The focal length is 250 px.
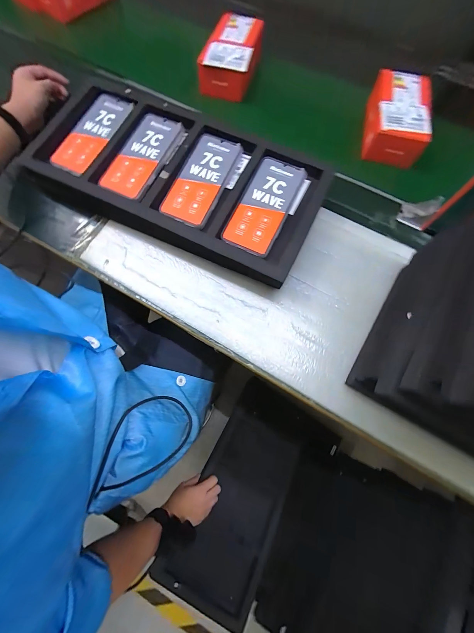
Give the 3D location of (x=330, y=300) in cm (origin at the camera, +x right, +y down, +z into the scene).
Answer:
(15.3, -2.6, 40.3)

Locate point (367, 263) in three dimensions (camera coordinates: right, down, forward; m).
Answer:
(0.218, -0.088, 0.413)

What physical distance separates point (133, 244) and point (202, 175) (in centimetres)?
16.7

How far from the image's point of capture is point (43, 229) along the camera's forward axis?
457 mm

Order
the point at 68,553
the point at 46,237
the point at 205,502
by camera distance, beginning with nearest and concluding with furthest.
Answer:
the point at 68,553, the point at 46,237, the point at 205,502

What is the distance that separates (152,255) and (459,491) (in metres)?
0.582

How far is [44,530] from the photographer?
0.185 meters

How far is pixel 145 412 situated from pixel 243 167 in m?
0.438

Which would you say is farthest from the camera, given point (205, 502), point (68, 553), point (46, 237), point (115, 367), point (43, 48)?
point (43, 48)

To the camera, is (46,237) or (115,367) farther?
(46,237)

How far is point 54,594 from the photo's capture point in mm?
192

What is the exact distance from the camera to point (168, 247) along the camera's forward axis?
43.5 cm

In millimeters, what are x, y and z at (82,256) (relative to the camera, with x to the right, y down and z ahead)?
(-271, -105, 434)

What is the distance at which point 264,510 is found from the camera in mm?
602

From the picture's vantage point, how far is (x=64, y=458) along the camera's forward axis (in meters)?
0.210

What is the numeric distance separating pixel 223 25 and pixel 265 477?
106.5 cm

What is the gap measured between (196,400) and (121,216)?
36.6 centimetres

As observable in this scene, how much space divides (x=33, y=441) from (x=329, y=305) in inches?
15.34

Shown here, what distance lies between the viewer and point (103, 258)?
434 millimetres

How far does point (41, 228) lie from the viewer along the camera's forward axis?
0.457 metres

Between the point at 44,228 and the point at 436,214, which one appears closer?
the point at 436,214

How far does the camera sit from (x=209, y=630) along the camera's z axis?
2.650 ft

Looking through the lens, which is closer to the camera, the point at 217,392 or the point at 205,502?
the point at 205,502
